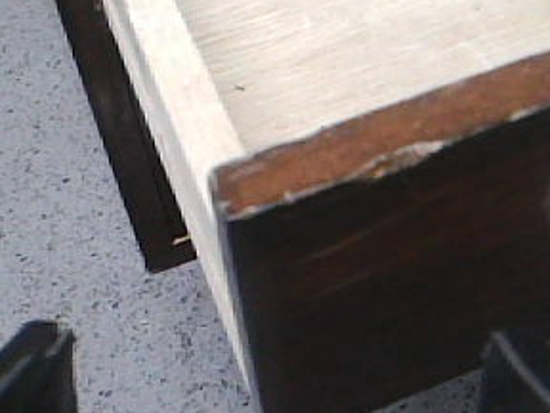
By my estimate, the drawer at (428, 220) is 13.6cm from the camera.
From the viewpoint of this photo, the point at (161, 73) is 15.0cm away.
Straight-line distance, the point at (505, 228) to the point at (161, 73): 5.9cm.
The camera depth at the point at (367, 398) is 17.4cm.
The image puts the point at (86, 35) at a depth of 26.1cm.
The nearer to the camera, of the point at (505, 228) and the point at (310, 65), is the point at (505, 228).
